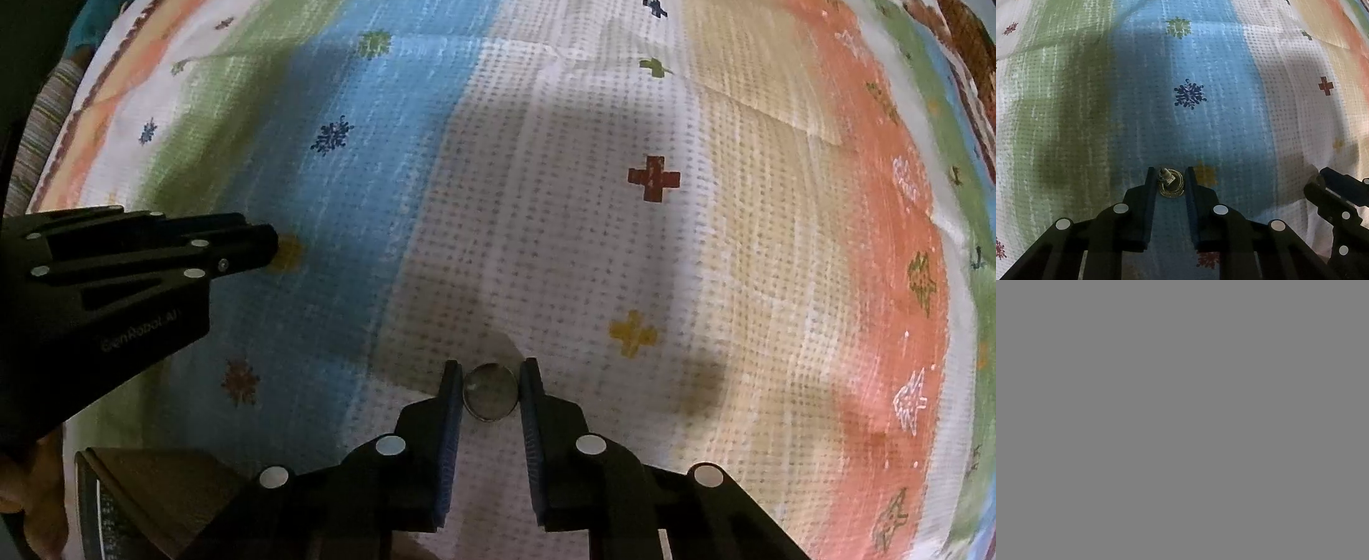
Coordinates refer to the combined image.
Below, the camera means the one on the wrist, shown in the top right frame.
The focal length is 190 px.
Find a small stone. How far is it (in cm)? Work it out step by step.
Location: (1171, 185)
Edges: (1170, 198), (1172, 169)
Size in the image = √((1172 − 1170)² + (198 − 169)²) = 29 px
Actual size ≈ 1.9 cm
Depth = focal length × actual size ÷ size in the image = 190 × 1.9 ÷ 29 = 12.4 cm
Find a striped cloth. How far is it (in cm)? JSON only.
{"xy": [1185, 54], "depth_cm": 13.7}
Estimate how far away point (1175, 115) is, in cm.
12.8
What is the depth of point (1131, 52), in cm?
13.5
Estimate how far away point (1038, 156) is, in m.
0.112
